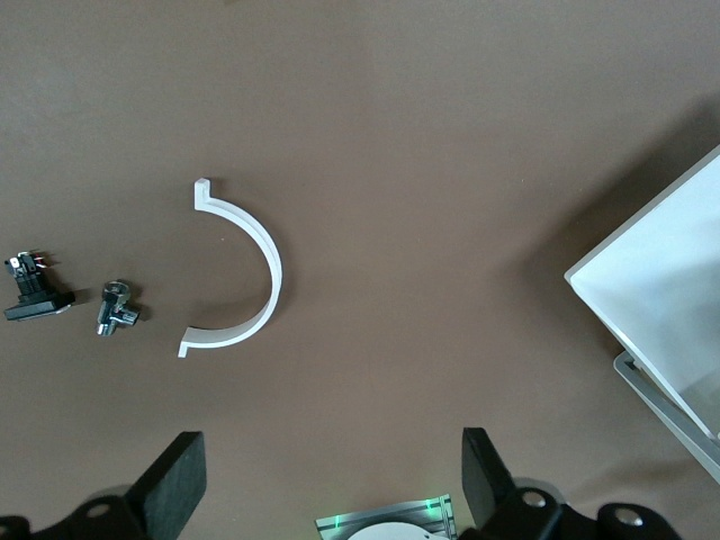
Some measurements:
Find the distance between the point at 188,405 and the camera. (in cm) Just the number. 51.8
Find the distance between the point at 689,521 and the camera. (in cm) Just the number. 66.1
Find the distance between the point at 550,246 and the camera. (in cm) Just the number. 46.5
Find the distance between the point at 596,134 and the camera. (in cm) Just the number. 41.9
Find the distance between the point at 296,207 and the camera. (in cm) Just the number. 43.0
Find the distance between the point at 655,354 and the camera. (in cm) Just the number. 42.5
What's the camera's distance to the point at 286,216? (in cm) Just the number. 43.3
